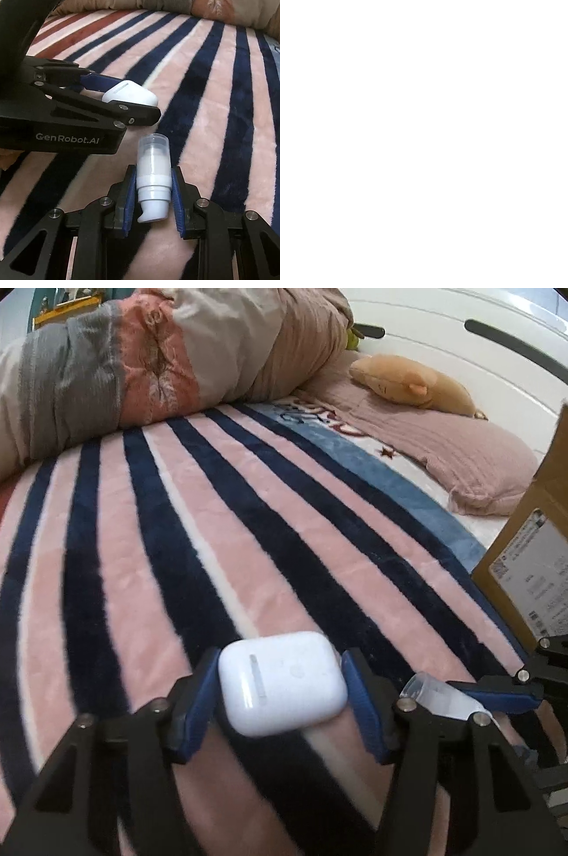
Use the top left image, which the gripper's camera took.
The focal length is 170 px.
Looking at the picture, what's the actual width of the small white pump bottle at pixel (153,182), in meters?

0.025 m, roughly.

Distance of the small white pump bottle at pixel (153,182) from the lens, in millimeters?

It's 106 mm away.

